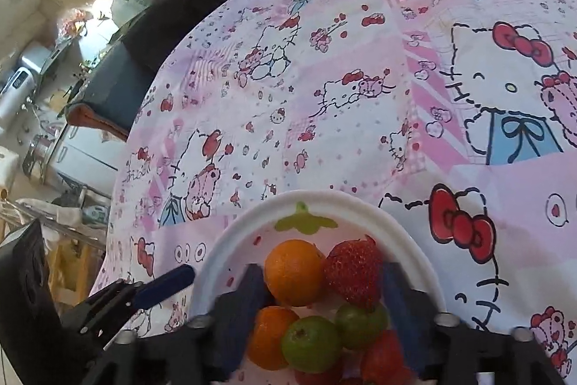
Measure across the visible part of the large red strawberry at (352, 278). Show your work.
Actual size ≈ 3.5 cm
Edges: (351, 303), (354, 240)
Size in pixels = √((354 - 351)² + (303 - 240)²) = 63 px
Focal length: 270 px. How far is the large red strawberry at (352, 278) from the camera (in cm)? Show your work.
Distance = focal length × actual size / size in pixels = 270 × 3.5 / 63 = 15.0 cm
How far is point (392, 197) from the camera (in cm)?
15.8
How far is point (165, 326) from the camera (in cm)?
23.7
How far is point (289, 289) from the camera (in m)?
0.153
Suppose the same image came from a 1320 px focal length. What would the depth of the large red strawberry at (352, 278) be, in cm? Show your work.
Distance = focal length × actual size / size in pixels = 1320 × 3.5 / 63 = 73.3 cm
